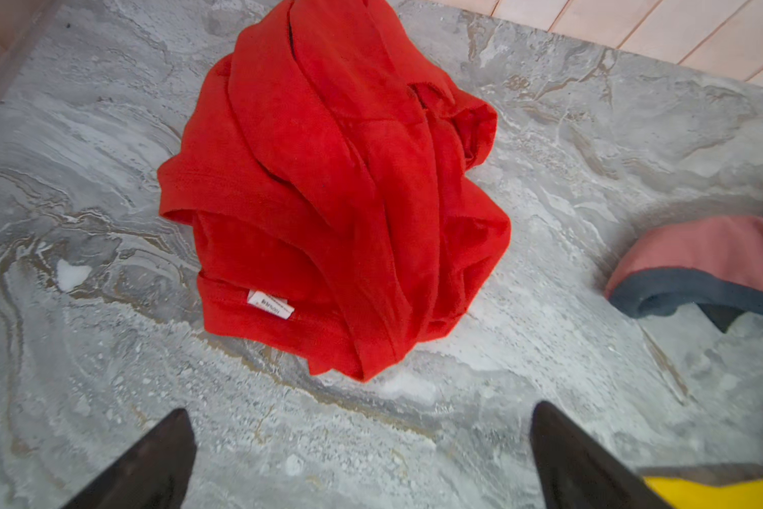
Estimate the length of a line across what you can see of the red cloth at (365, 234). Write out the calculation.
Actual span ~ 21.0 cm
Edges: (206, 75), (456, 325)
Span in the image = sqrt((456 - 206)**2 + (325 - 75)**2) = 354 px
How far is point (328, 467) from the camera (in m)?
0.200
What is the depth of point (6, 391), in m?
0.195
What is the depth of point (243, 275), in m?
0.203
